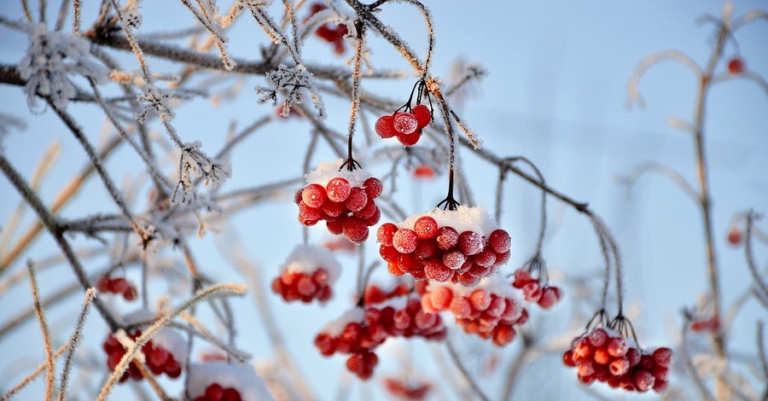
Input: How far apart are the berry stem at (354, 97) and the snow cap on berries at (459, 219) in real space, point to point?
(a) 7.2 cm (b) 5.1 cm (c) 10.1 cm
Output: (a)
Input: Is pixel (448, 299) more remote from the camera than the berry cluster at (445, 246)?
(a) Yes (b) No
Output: (a)
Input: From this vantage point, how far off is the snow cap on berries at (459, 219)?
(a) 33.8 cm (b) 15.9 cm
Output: (a)
